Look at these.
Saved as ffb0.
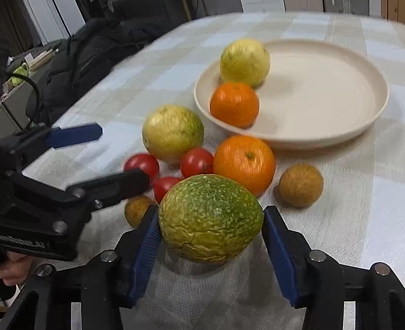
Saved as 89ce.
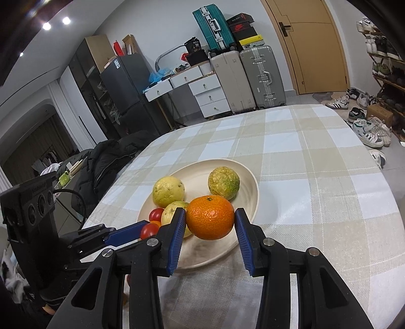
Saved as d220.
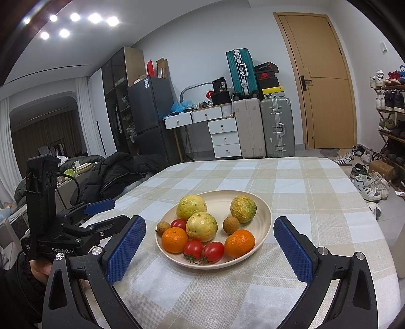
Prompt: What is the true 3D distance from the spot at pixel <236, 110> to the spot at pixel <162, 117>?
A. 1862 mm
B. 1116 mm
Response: B

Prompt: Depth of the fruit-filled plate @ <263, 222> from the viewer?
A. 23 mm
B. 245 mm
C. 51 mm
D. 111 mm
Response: B

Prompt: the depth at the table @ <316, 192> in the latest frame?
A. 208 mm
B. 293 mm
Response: B

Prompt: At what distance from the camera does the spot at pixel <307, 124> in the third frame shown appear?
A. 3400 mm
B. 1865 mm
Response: B

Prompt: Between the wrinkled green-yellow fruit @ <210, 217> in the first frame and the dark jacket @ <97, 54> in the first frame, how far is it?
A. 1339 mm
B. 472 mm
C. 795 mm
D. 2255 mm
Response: C

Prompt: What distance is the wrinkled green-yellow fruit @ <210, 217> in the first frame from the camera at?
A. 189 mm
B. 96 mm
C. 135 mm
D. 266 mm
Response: B

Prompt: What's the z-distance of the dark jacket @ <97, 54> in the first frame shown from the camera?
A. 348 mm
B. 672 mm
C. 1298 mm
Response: B

